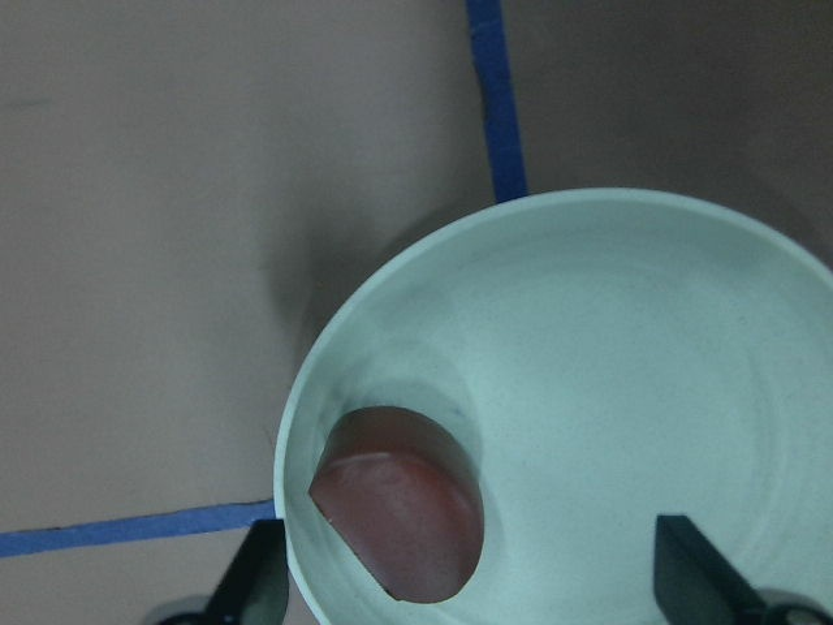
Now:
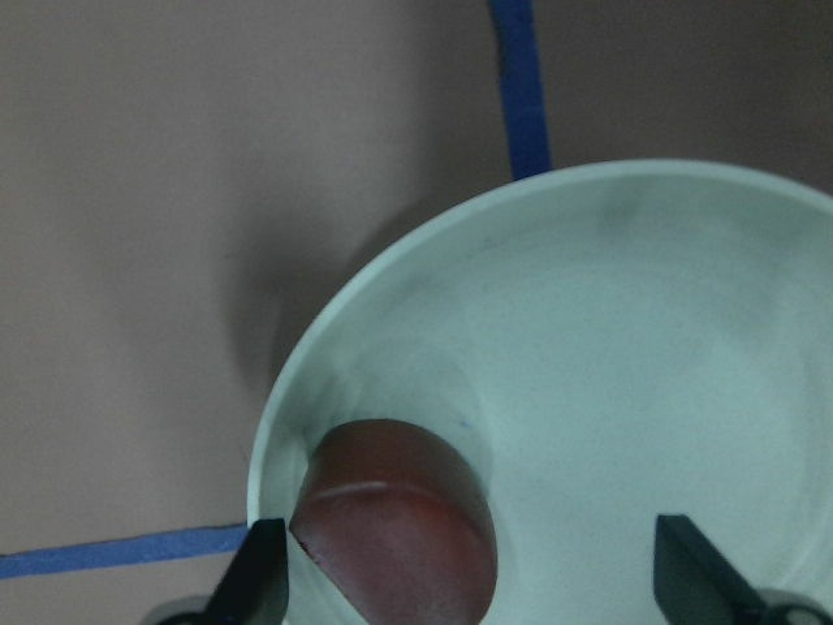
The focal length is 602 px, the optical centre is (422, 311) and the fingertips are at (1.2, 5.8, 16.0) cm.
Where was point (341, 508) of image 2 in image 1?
[351, 474]
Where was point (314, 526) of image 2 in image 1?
[329, 491]
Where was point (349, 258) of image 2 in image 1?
[360, 269]
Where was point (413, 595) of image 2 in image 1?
[411, 551]
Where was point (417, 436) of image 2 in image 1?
[417, 420]
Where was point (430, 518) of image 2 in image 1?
[426, 483]
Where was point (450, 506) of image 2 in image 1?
[443, 475]
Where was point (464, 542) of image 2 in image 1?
[455, 505]
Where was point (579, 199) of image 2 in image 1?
[549, 220]
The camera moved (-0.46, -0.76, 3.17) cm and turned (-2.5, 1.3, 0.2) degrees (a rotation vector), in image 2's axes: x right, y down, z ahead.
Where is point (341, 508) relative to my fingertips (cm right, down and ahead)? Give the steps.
In image 1: (351, 474)
Lens distortion: small
Corrected for the turn = (351, 474) rotated by (2.5, -1.3, -0.2) degrees = (338, 447)
Shift in y = 447 - 508 = -61 px
Pixels from centre = 447 - 311 = 136 px
Depth = (focal length * move down - pixels from centre * move ahead) / shift = (602 * (-0.76) - 136 * 3.17) / (-61) = (-457.52 - 431.12) / (-61) = -888.64 / (-61) = 14.6 cm
Right of the camera = (x - centre x) * depth / focal length = (341 - 422) * 14.6 / 602 = -2.0 cm
Down from the camera = (y - centre y) * depth / focal length = (508 - 311) * 14.6 / 602 = 4.8 cm
Offset = (right, down, depth) - fingertips = (-2.0, 4.8, 14.6) - (1.2, 5.8, 16.0) = (-3.2, -1.0, -1.4) cm
Between the fingers? maybe
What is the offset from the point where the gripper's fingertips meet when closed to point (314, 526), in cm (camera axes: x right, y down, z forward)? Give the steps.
In image 1: (329, 491)
Lens distortion: small
Corrected for the turn = (329, 491) rotated by (2.5, -1.3, -0.2) degrees = (317, 464)
Shift in y = 464 - 526 = -62 px
Pixels from centre = 464 - 311 = 153 px
Depth = (focal length * move down - pixels from centre * move ahead) / shift = (602 * (-0.76) - 153 * 3.17) / (-62) = (-457.52 - 485.01) / (-62) = -942.53 / (-62) = 15.2 cm
Right of the camera = (x - centre x) * depth / focal length = (314 - 422) * 15.2 / 602 = -2.7 cm
Down from the camera = (y - centre y) * depth / focal length = (526 - 311) * 15.2 / 602 = 5.4 cm
Offset = (right, down, depth) - fingertips = (-2.7, 5.4, 15.2) - (1.2, 5.8, 16.0) = (-3.9, -0.4, -0.8) cm
Between the fingers? maybe
